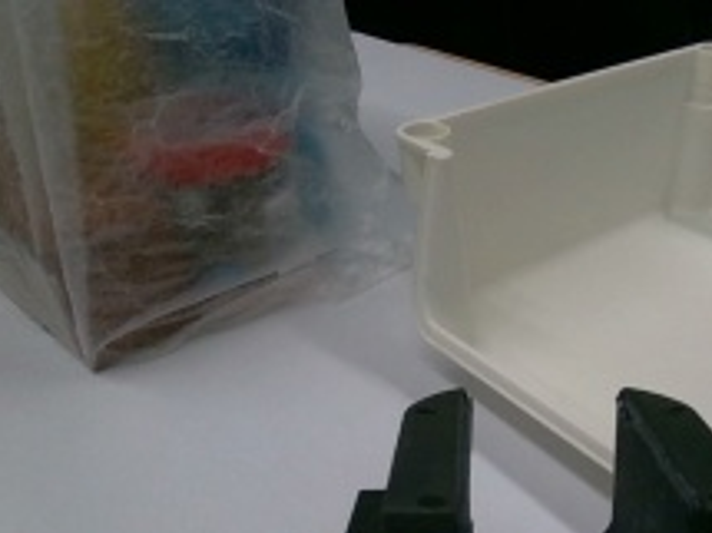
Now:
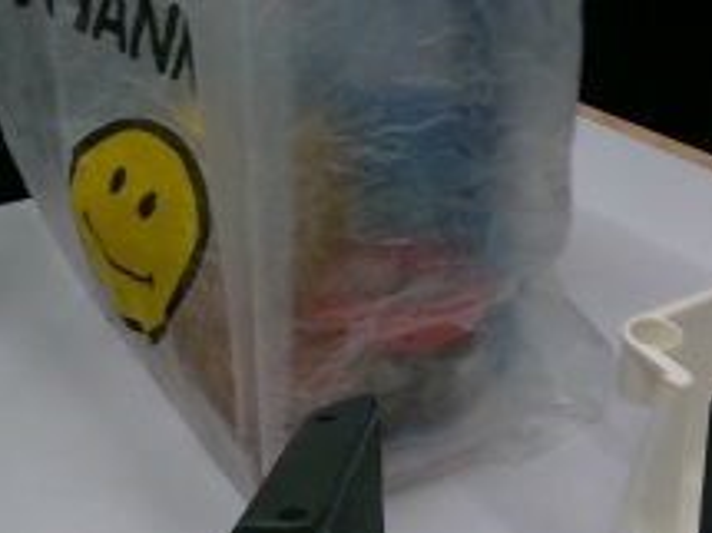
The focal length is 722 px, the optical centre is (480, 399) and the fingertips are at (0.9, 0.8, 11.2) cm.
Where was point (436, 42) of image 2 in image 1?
out of view
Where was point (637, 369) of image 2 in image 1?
[411, 159]
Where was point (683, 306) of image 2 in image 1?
[455, 114]
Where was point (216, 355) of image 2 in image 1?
[12, 187]
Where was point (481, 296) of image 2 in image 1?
[271, 119]
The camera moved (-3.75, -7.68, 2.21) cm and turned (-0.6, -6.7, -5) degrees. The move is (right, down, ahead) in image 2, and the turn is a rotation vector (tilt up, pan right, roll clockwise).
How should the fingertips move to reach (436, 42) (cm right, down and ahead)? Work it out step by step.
In image 1: out of view, so can't triangulate
Estimated depth ≈ 19.7 cm
Right of the camera = (x − centre x) × depth ÷ focal length = (436 − 480) × 19.7 ÷ 722 = -1.2 cm
Down from the camera = (y − centre y) × depth ÷ focal length = (42 − 399) × 19.7 ÷ 722 = -9.7 cm
Offset = (right, down, depth) − fingertips = (-1.2, -9.7, 19.7) − (0.9, 0.8, 11.2) = (-2.1, -10.5, 8.5) cm
If I closed now, would that point be between the fingertips? no
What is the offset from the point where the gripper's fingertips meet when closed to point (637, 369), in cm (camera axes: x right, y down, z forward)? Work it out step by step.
In image 1: (411, 159)
Lens distortion: small
Without the rotation = (411, 159) rotated by (0.6, 6.7, 5) degrees = (517, 150)
Disparity in y = 150 − 369 = -219 px
Pixels from centre = 150 − 399 = -249 px
Depth = (focal length × move down − pixels from centre × move ahead) ÷ disparity = (722 × (-7.68) − (-249) × 2.21) ÷ (-219) = (-5544.96 − (-550.29)) ÷ (-219) = -4994.67 ÷ (-219) = 22.8 cm
Right of the camera = (x − centre x) × depth ÷ focal length = (637 − 480) × 22.8 ÷ 722 = 5.0 cm
Down from the camera = (y − centre y) × depth ÷ focal length = (369 − 399) × 22.8 ÷ 722 = -0.9 cm
Offset = (right, down, depth) − fingertips = (5.0, -0.9, 22.8) − (0.9, 0.8, 11.2) = (4.1, -1.7, 11.6) cm
If I closed now, would that point be between the fingertips? no
